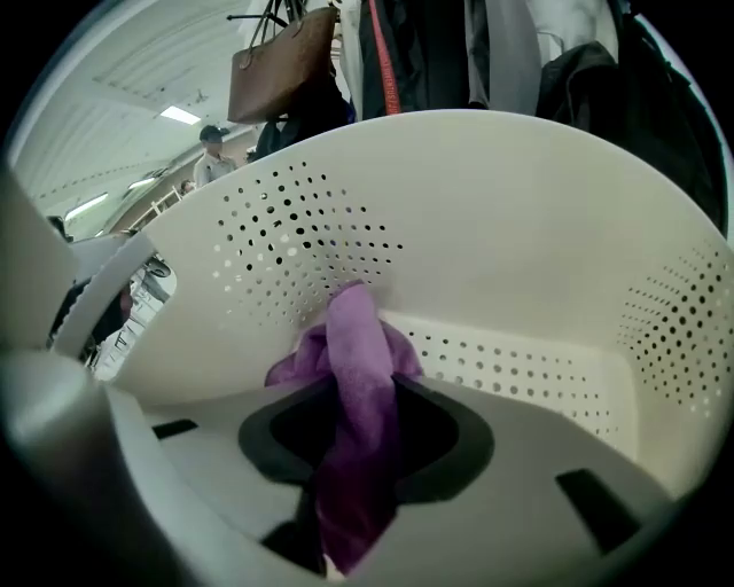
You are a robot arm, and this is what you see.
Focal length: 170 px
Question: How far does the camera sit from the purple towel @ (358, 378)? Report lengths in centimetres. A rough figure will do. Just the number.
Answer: 9

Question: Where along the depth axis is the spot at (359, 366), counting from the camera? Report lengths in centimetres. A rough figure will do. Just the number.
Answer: 9

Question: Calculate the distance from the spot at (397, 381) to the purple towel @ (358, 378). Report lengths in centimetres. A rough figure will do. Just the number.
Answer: 2

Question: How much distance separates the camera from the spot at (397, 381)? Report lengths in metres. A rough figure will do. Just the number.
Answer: 0.09

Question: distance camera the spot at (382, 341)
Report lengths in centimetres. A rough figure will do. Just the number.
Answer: 10

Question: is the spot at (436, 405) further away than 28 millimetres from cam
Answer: yes

